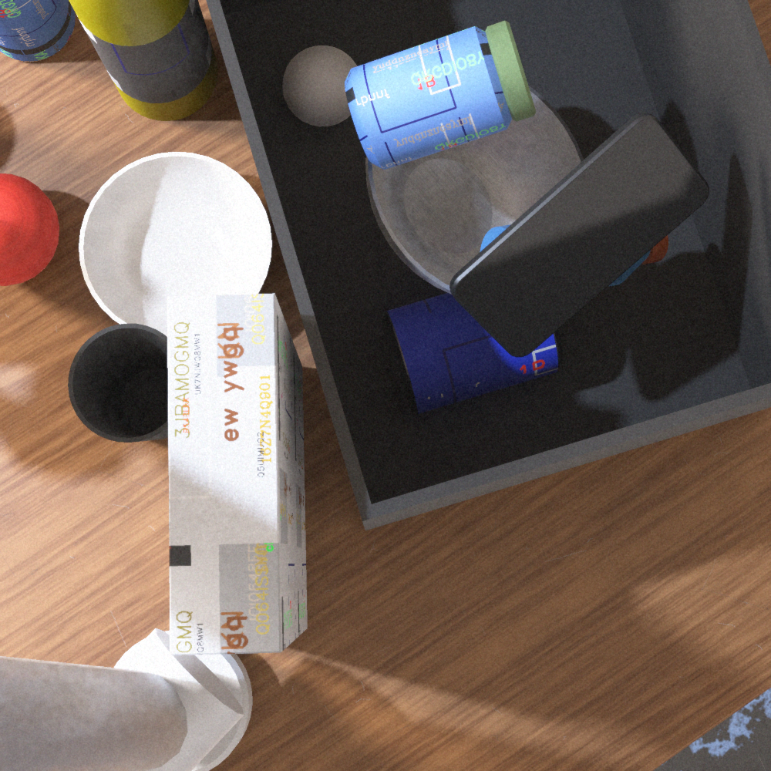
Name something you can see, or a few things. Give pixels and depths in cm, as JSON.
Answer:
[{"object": "cup", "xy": [122, 383], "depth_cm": 99.3}, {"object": "can", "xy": [455, 355], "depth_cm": 93.2}]

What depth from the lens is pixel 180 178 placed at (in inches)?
39.27

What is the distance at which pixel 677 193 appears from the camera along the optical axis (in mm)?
846

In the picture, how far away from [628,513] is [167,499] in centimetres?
32.7

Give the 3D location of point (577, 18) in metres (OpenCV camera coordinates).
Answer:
(0.142, -0.271, 1.038)

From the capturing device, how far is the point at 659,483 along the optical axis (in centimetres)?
99.8

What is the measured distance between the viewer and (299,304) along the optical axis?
78.9cm

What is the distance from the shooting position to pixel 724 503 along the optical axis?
99.6 cm

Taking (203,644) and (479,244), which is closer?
(203,644)

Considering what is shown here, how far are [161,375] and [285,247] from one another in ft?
0.797

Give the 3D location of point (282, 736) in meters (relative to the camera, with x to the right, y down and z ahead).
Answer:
(-0.071, 0.243, 0.974)

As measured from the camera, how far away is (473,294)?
0.847 m

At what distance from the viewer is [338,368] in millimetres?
1004

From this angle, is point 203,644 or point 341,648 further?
point 341,648

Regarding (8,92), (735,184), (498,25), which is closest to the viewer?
(498,25)

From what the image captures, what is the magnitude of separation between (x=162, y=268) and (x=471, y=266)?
27.4cm

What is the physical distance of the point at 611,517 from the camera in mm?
995

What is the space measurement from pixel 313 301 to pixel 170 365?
291 mm
